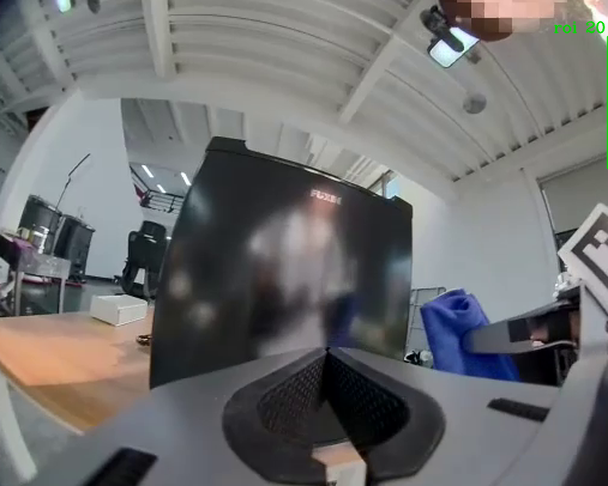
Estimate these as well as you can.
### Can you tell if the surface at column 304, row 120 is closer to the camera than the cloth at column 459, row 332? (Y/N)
N

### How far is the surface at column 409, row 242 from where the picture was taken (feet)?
Looking through the camera, the surface at column 409, row 242 is about 1ft away.

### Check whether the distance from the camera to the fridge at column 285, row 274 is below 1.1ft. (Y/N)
Y

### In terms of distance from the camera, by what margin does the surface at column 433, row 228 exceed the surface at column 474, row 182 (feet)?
The front-to-back separation from the surface at column 474, row 182 back to the surface at column 433, row 228 is 2ft.

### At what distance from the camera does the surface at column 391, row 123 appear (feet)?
Looking through the camera, the surface at column 391, row 123 is about 6ft away.

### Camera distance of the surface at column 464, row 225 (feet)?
The depth of the surface at column 464, row 225 is 6ft.

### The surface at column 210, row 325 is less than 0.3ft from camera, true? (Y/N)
N

